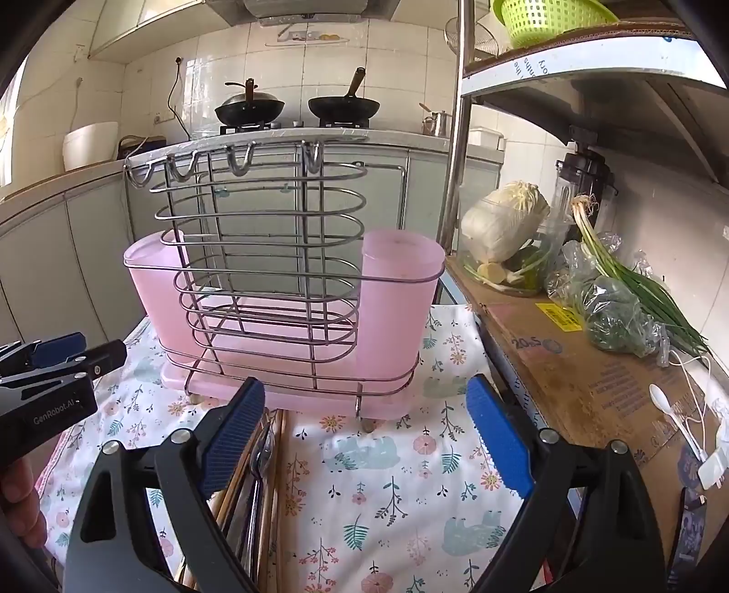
The camera is separated from point 415,308 by 19.5 centimetres.
The image puts point 477,265 at a depth of 47.0 centimetres.
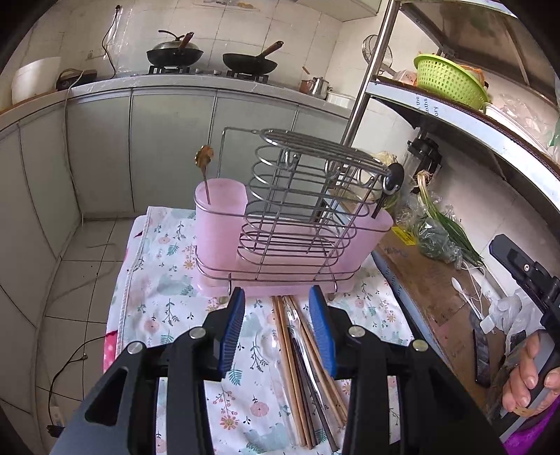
The camera is separated from point 134,198 by 94.0 centimetres.
The image puts point 163,166 at a depth of 89.5 centimetres.
